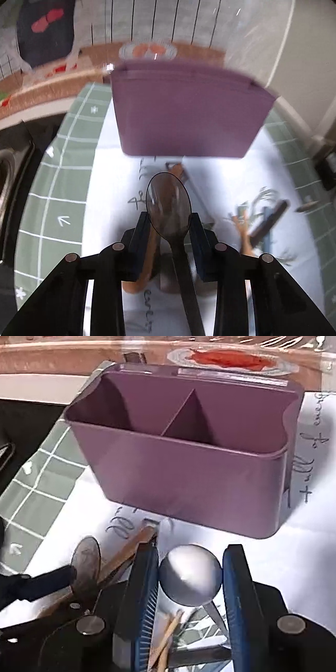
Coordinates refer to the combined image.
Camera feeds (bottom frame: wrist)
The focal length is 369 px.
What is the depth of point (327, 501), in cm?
32.9
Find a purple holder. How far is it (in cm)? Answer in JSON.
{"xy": [192, 466], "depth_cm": 27.6}
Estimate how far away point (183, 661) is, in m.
0.253
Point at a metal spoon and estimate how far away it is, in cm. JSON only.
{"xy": [189, 575], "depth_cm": 11.2}
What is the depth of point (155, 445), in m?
0.273
